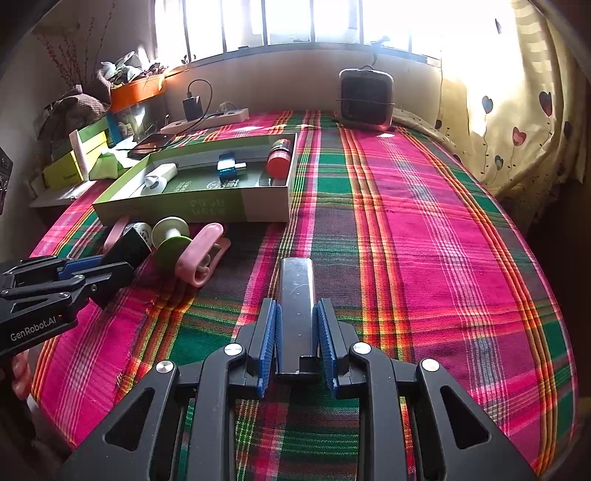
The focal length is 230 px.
lens-to-point (210, 333) distance (cm):
12.6
lens-to-point (141, 340) distance (cm):
11.9
lens-to-point (164, 295) distance (cm):
14.7
lens-to-point (151, 336) distance (cm):
12.2
lens-to-point (305, 389) distance (cm):
10.1
lens-to-point (301, 149) distance (cm):
32.4
point (382, 271) distance to camera (cm):
15.2
